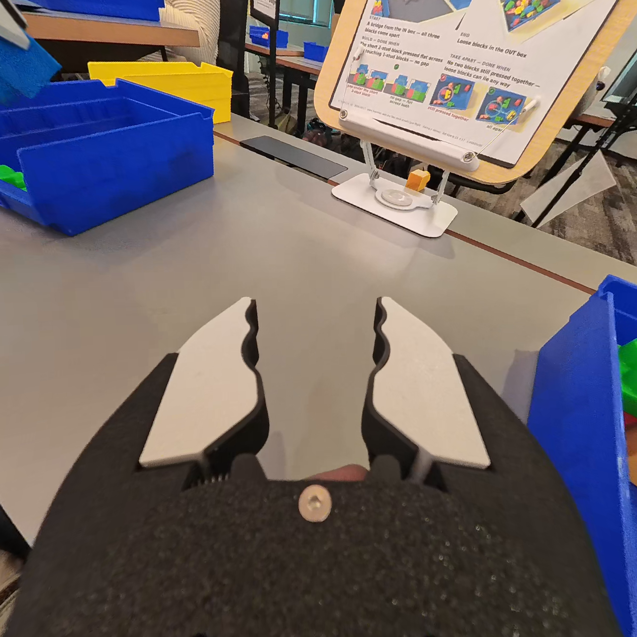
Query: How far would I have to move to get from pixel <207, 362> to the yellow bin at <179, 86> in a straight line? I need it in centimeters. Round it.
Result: 75
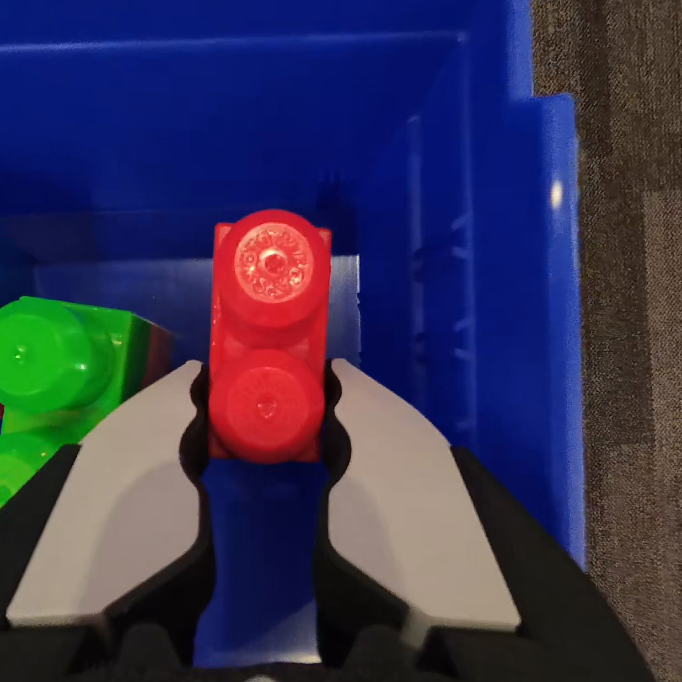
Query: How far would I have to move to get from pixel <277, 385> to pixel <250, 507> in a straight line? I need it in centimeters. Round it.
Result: 9
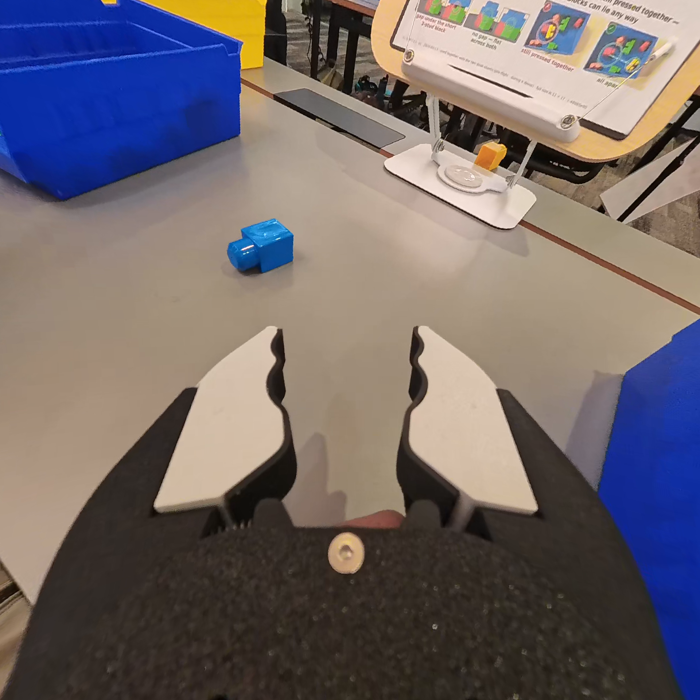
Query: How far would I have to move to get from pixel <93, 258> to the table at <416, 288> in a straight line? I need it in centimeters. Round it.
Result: 31
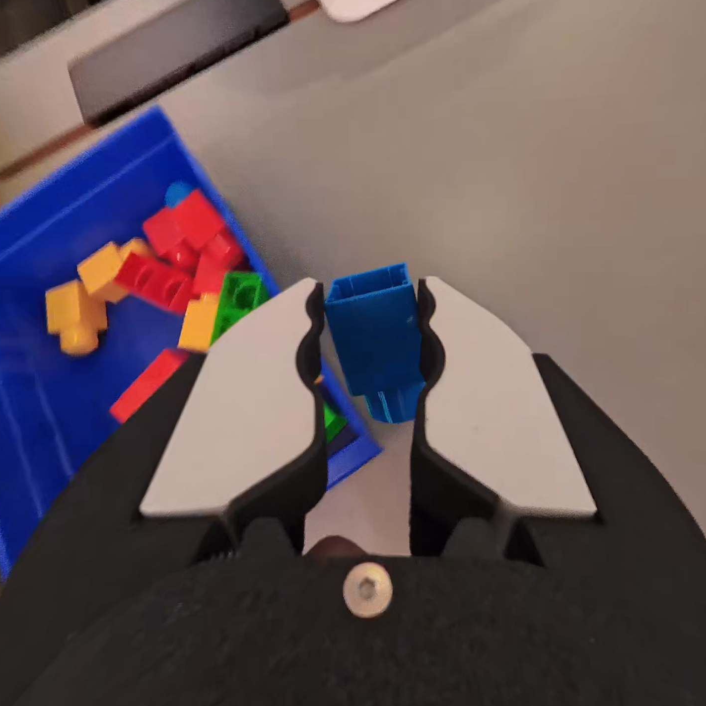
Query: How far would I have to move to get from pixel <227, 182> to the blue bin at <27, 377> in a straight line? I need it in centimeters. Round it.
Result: 23
